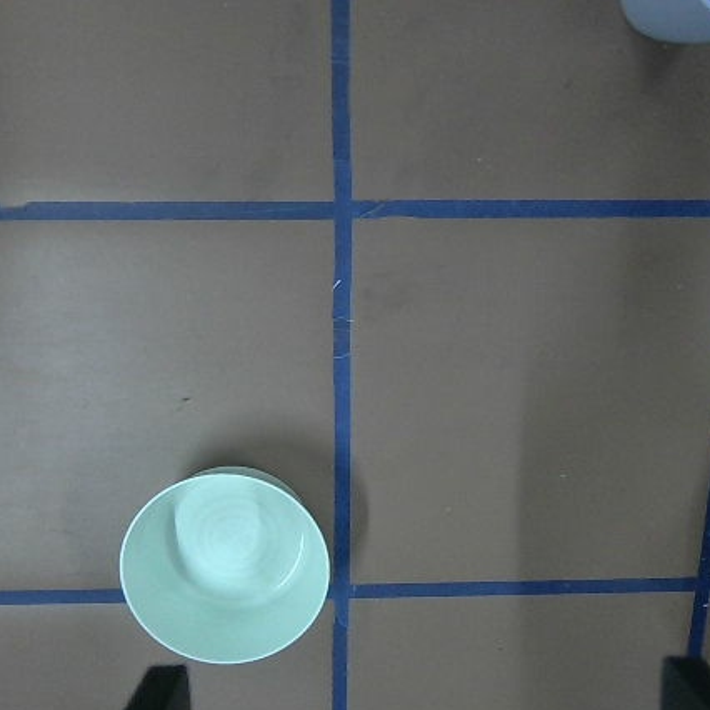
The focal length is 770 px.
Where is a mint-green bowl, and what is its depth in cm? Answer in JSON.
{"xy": [224, 564], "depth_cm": 48.6}
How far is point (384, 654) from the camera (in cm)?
50.9
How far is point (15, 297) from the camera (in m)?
0.44
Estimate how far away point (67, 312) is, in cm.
44.2
